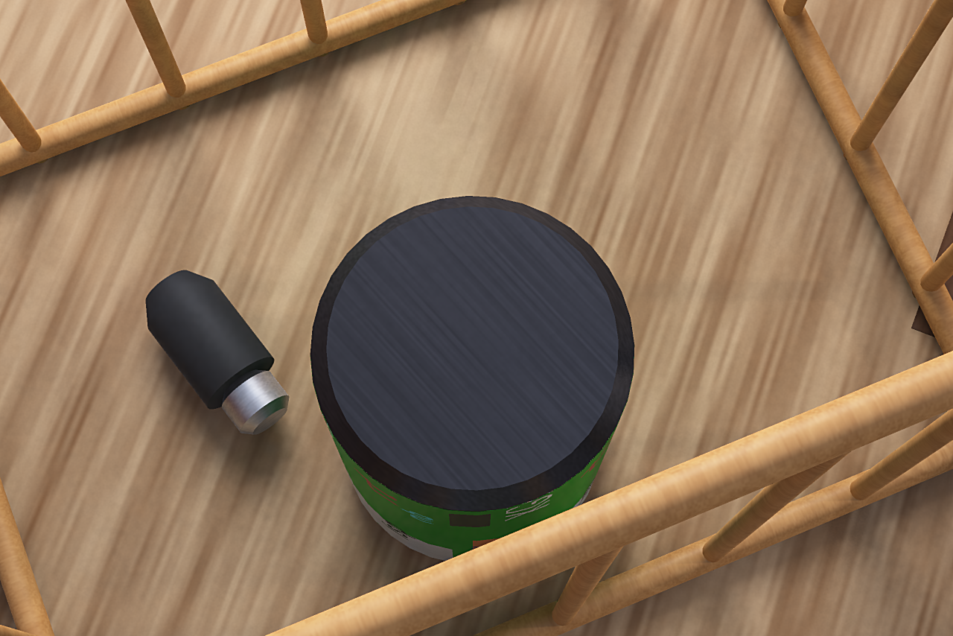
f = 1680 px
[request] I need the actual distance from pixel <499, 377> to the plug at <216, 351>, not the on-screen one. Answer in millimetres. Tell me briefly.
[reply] approx 120 mm
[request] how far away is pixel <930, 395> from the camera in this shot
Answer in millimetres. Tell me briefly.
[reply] That's 281 mm.
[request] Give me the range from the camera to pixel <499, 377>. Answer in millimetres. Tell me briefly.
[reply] Approximately 377 mm.
